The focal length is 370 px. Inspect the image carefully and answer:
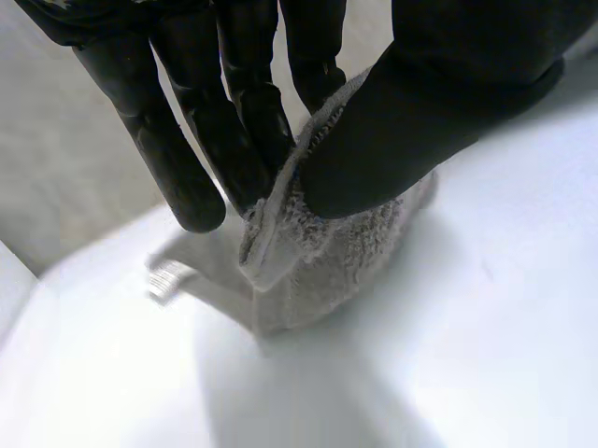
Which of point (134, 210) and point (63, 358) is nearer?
point (63, 358)

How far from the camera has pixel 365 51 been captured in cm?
68.8

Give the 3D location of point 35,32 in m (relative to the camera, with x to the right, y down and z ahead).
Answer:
(-0.365, -0.269, 0.501)

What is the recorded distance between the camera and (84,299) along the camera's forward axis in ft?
1.542

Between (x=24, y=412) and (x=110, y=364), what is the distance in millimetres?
78

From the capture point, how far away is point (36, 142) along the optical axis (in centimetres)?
54.1

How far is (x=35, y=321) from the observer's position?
1.526 feet

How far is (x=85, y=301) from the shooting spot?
462 mm

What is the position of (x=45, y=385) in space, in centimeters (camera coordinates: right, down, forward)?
(-24.7, 15.4, 35.2)

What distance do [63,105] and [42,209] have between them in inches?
6.49

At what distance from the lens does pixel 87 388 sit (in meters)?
0.331

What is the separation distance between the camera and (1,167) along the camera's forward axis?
0.535m

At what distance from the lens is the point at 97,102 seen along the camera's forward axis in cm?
55.3

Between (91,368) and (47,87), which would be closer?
(91,368)

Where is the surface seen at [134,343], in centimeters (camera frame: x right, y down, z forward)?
(-16.5, 11.6, 36.3)

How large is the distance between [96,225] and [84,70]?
241mm

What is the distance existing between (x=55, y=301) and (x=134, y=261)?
113 millimetres

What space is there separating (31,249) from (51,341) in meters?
0.243

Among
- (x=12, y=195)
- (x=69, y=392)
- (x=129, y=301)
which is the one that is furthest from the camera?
(x=12, y=195)

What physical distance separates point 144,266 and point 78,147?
23.4 centimetres

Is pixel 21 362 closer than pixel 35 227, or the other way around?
pixel 21 362

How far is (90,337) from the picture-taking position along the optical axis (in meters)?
0.393

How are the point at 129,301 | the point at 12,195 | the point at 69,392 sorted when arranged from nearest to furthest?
the point at 69,392 < the point at 129,301 < the point at 12,195
